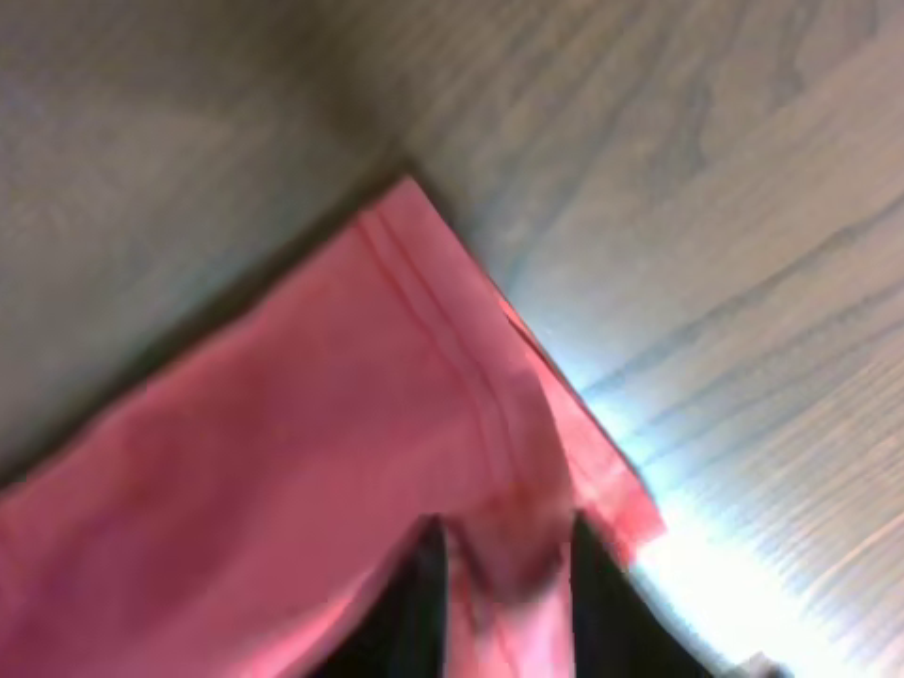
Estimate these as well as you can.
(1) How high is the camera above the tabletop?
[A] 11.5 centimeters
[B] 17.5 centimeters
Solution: B
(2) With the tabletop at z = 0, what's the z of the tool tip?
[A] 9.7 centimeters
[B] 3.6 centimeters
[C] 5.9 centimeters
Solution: A
